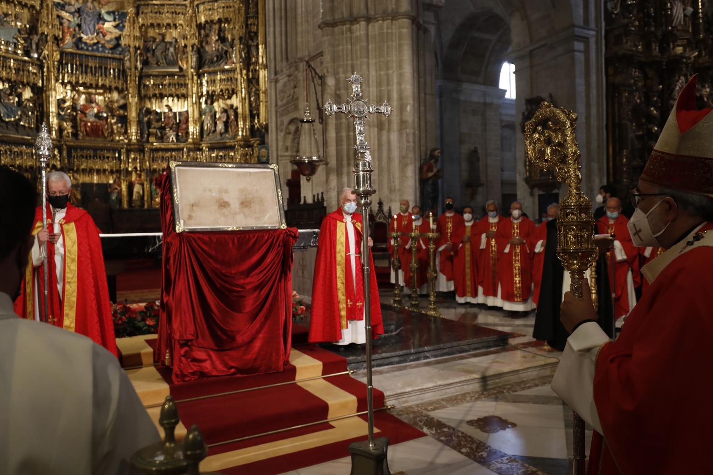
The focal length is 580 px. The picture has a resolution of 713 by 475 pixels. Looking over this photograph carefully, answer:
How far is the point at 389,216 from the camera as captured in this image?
12036mm

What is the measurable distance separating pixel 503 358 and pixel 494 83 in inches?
664

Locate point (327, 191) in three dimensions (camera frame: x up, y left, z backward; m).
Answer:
(1.01, 0.62, -12.79)

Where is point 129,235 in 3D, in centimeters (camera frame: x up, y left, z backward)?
(3, 281, -738)

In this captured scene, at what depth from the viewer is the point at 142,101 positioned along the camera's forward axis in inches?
678

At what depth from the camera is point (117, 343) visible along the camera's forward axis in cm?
601

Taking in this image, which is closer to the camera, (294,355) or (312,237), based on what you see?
(294,355)

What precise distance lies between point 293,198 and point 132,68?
284 inches

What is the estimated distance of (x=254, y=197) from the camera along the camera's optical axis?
5360 mm

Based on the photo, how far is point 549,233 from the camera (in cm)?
673

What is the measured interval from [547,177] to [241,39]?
9.62 m

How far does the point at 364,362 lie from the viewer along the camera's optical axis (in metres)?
5.72

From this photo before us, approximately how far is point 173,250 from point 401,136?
308 inches

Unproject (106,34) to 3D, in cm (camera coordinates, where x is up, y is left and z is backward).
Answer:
(585, 715, -1701)

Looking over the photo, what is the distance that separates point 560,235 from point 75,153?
16.4m

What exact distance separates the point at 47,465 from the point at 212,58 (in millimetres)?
17758

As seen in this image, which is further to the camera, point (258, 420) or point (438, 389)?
point (438, 389)

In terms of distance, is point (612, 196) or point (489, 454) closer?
point (489, 454)

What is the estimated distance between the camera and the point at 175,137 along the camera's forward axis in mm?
17265

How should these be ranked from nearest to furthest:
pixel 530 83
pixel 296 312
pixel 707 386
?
pixel 707 386 → pixel 296 312 → pixel 530 83

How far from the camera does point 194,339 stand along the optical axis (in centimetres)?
487

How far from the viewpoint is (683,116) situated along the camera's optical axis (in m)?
1.80

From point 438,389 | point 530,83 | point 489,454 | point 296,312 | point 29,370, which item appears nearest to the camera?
point 29,370
